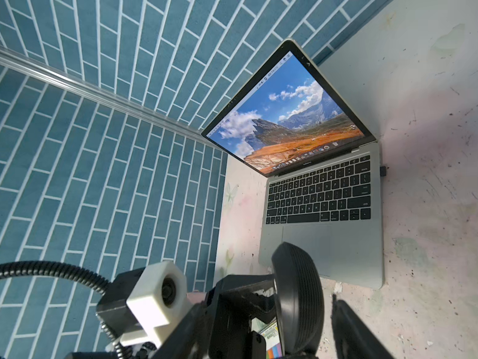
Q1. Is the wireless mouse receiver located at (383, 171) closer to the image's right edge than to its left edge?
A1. Yes.

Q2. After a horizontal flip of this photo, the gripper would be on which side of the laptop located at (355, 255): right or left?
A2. Right.

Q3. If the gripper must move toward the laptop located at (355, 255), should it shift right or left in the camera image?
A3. Right.

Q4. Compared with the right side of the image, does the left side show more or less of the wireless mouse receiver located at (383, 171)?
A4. Less.

